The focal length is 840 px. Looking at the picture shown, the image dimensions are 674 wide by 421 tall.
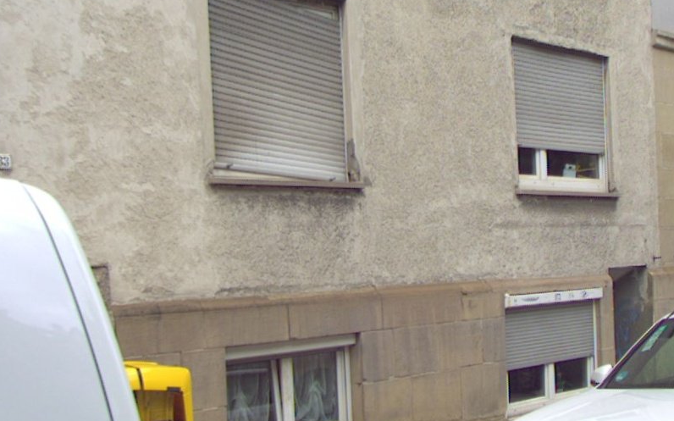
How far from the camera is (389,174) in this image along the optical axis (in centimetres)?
819

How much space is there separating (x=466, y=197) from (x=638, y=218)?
125 inches

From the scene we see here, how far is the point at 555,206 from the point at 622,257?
142 cm

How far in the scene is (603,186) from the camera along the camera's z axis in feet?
34.5

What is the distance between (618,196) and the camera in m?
10.5

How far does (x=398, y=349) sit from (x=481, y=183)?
2075mm

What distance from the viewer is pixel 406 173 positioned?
8358mm

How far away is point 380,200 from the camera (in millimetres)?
8103

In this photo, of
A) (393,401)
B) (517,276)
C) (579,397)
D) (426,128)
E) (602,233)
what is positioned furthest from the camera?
(602,233)

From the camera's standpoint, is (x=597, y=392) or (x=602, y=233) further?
(x=602, y=233)

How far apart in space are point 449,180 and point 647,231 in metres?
3.70

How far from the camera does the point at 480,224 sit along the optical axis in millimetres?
8938

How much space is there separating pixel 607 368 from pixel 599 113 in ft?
18.6

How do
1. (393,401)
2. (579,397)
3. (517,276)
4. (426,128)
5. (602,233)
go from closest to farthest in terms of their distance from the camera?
(579,397) < (393,401) < (426,128) < (517,276) < (602,233)

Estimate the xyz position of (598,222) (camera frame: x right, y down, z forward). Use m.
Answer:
(3.22, 0.15, 10.19)

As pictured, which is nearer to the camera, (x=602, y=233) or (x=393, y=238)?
(x=393, y=238)

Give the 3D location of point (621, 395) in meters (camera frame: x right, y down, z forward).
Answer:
(1.56, 0.97, 4.47)

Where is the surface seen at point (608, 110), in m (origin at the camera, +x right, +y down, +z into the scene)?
(3.45, -1.20, 10.64)

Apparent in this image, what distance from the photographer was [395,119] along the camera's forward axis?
27.1 feet

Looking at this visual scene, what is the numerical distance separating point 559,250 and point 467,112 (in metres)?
2.04

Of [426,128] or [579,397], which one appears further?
[426,128]

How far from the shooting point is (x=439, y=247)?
28.0ft

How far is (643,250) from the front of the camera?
424 inches
